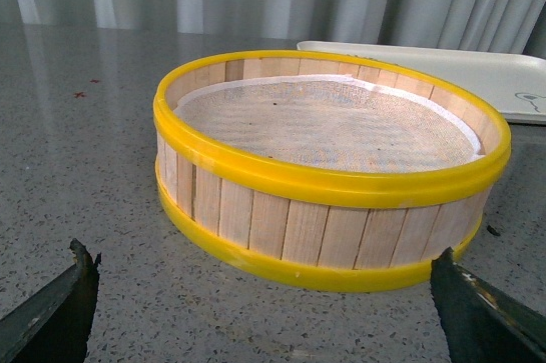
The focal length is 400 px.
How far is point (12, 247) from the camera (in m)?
0.218
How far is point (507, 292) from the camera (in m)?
0.210
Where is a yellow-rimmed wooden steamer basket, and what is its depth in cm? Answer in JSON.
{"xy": [293, 222], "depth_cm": 18.5}
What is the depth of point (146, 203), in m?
0.259
